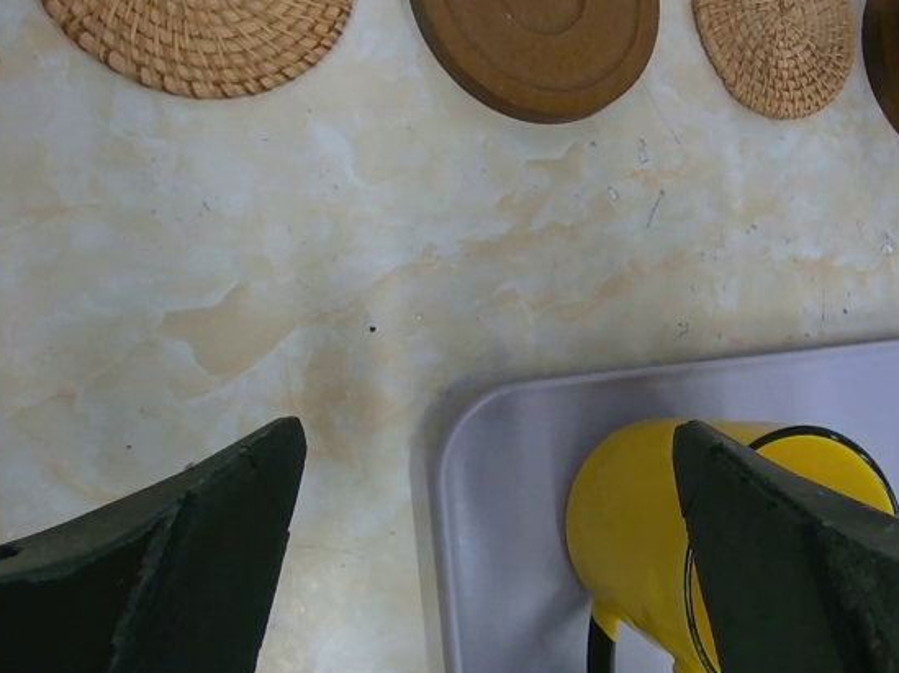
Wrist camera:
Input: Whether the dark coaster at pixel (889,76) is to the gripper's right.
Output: yep
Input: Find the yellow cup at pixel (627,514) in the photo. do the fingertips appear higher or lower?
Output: higher
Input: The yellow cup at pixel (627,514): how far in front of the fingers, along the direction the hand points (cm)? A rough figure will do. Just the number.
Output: 2
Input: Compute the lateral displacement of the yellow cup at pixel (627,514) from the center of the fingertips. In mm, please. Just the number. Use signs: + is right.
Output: +48
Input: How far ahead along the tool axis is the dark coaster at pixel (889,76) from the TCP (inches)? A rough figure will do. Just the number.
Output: 9
